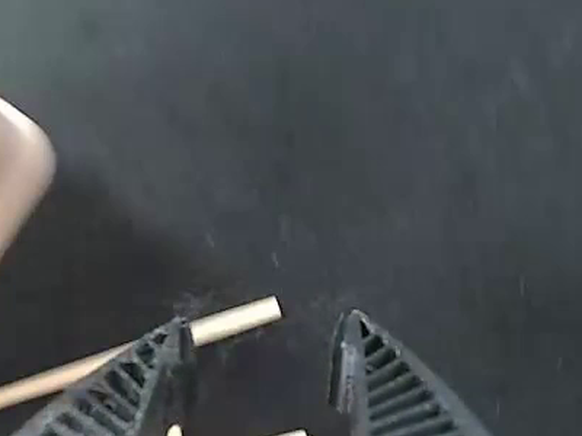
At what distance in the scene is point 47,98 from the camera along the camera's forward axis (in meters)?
0.304

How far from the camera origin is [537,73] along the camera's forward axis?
27.4 centimetres

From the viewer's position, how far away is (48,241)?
27.5 centimetres

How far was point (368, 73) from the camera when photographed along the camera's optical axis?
11.22 inches

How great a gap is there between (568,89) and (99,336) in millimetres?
207

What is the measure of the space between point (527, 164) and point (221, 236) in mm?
120

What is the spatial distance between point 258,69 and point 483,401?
0.541 ft

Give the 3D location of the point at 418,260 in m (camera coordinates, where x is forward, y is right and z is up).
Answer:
(0.250, 0.047, -0.016)

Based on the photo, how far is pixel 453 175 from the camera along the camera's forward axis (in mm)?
262

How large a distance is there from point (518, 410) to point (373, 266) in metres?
0.070

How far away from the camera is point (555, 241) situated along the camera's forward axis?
0.246m

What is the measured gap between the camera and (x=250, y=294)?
9.98 inches

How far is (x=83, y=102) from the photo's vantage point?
30.0 cm

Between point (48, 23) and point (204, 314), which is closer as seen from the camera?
point (204, 314)

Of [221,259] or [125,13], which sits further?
[125,13]

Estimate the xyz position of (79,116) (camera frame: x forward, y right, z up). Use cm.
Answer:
(29.7, -9.6, 4.6)

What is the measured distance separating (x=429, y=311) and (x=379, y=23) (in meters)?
0.129

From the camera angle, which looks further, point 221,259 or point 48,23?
point 48,23

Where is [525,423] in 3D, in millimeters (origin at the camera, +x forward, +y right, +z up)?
(223, 78, -68)

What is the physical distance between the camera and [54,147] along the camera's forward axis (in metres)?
0.292

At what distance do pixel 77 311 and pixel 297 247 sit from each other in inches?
3.64
